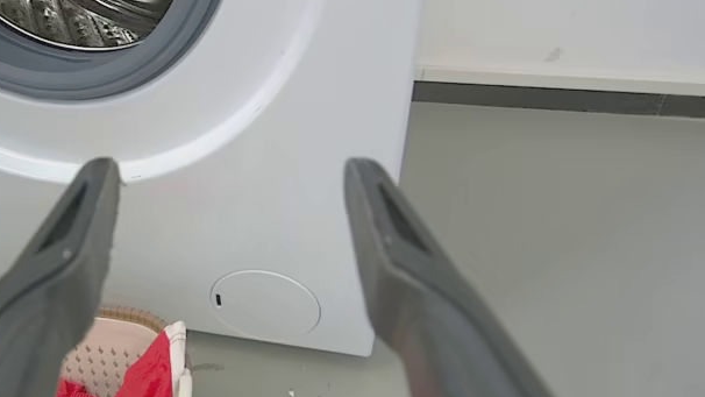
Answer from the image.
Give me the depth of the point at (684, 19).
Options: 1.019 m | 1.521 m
1.019 m
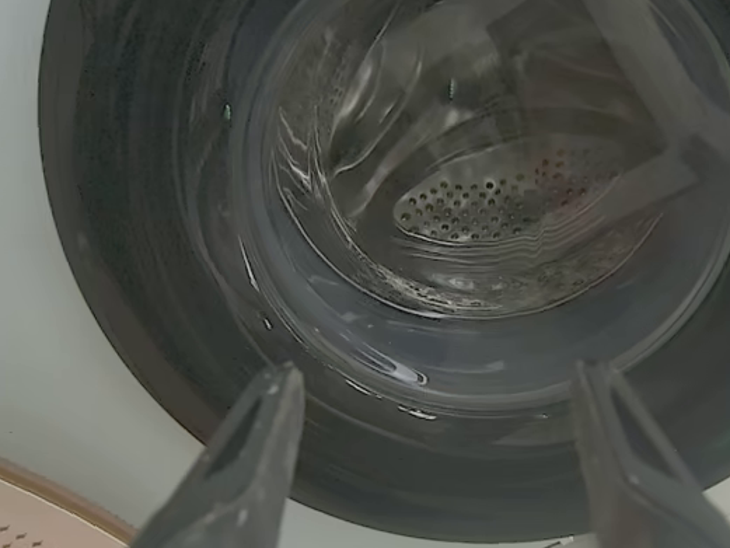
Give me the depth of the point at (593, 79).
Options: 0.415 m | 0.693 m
0.415 m
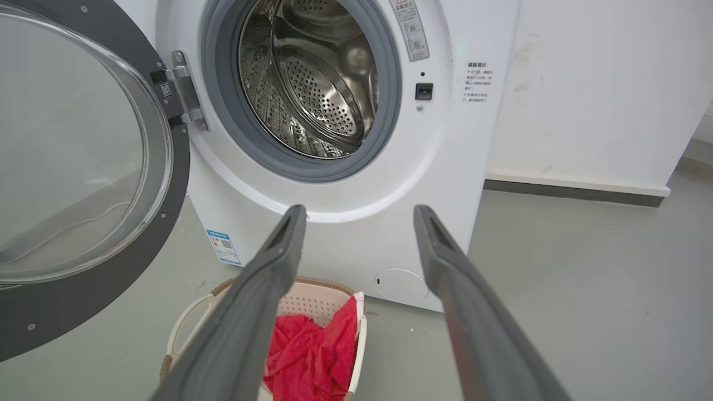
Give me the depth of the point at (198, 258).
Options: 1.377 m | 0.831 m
0.831 m
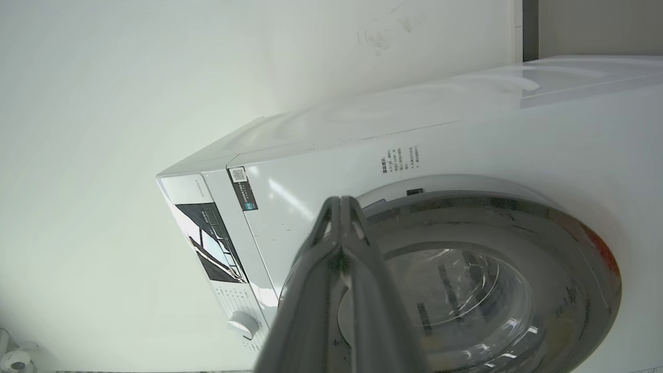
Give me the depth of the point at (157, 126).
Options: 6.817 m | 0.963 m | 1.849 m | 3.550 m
0.963 m
